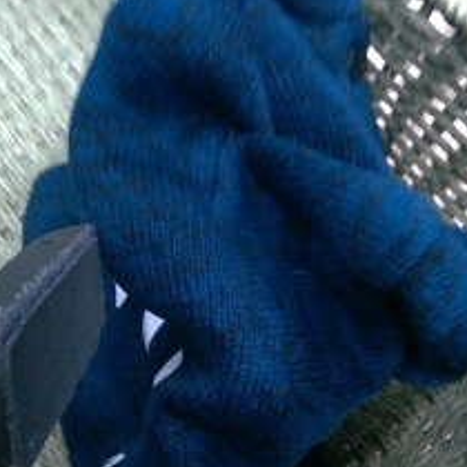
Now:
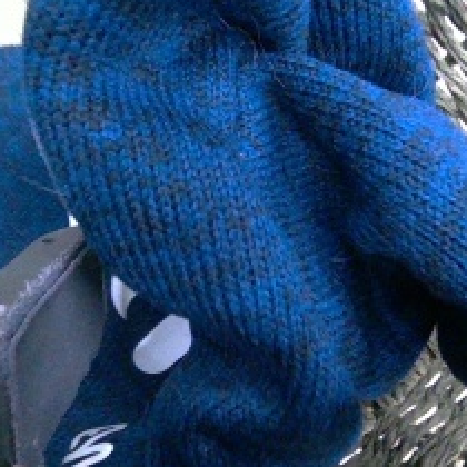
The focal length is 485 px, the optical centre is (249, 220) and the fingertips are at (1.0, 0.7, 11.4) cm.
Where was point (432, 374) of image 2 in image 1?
[429, 418]
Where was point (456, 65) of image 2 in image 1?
[421, 155]
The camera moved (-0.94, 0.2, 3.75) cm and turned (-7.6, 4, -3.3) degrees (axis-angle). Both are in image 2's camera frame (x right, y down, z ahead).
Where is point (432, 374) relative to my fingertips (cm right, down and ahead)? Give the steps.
Same point in image 1: (429, 418)
Lens distortion: small
Without the rotation = (429, 418) rotated by (7.6, -4, 3.3) degrees = (375, 351)
Shift in x = 375 − 432 = -57 px
Pixels from centre = 375 − 249 = 126 px
Depth = (focal length × move right − pixels from centre × move ahead) / shift = (485 × (-0.94) − 126 × 3.75) / (-57) = (-455.9 − 472.5) / (-57) = -928.4 / (-57) = 16.3 cm
Right of the camera = (x − centre x) × depth / focal length = (432 − 249) × 16.3 / 485 = 6.2 cm
Down from the camera = (y − centre y) × depth / focal length = (374 − 220) × 16.3 / 485 = 5.2 cm
Offset = (right, down, depth) − fingertips = (6.2, 5.2, 16.3) − (1.0, 0.7, 11.4) = (5.2, 4.5, 4.9) cm
Would the fingertips close on that exact spot? no
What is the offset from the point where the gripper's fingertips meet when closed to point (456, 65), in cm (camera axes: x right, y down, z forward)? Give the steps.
Same point in image 1: (421, 155)
Lens distortion: small
Without the rotation = (421, 155) rotated by (7.6, -4, 3.3) degrees = (393, 99)
Shift in x = 393 − 456 = -63 px
Pixels from centre = 393 − 249 = 144 px
Depth = (focal length × move right − pixels from centre × move ahead) / shift = (485 × (-0.94) − 144 × 3.75) / (-63) = (-455.9 − 540) / (-63) = -995.9 / (-63) = 15.8 cm
Right of the camera = (x − centre x) × depth / focal length = (456 − 249) × 15.8 / 485 = 6.7 cm
Down from the camera = (y − centre y) × depth / focal length = (65 − 220) × 15.8 / 485 = -5.0 cm
Offset = (right, down, depth) − fingertips = (6.7, -5.0, 15.8) − (1.0, 0.7, 11.4) = (5.7, -5.7, 4.4) cm
Would the fingertips close on that exact spot? no
